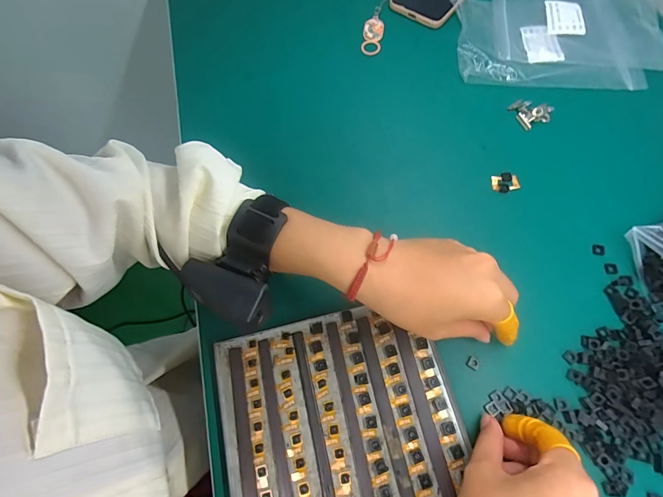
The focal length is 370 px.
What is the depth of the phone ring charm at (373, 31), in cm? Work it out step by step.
Edge pixels: (379, 6), (374, 56)
Actual size ≈ 6.3 cm
Size in pixels = √((379 - 374)² + (56 - 6)²) = 50 px
Distance = focal length · actual size / size in pixels = 370 · 6.3 / 50 = 46.6 cm
